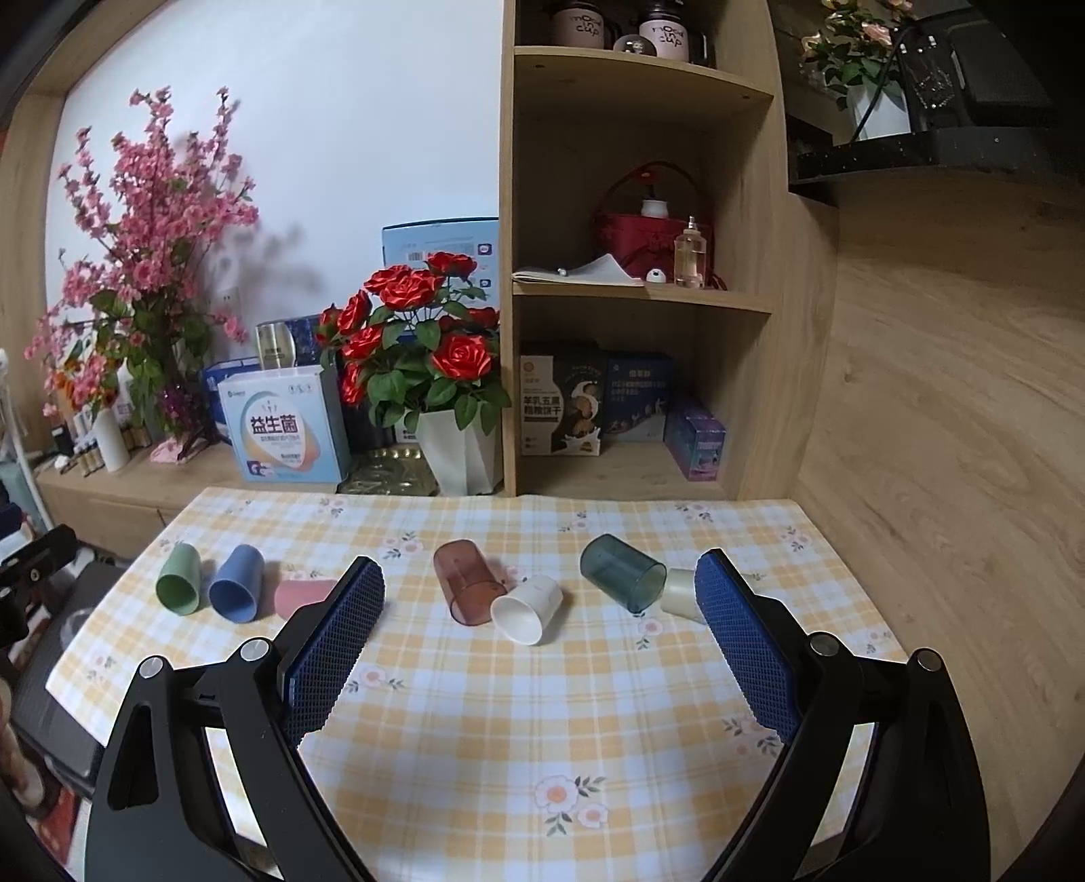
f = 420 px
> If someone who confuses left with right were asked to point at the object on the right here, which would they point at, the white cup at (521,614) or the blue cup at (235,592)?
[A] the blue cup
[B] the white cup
[A]
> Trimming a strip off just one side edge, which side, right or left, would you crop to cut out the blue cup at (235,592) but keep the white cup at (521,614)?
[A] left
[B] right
[A]
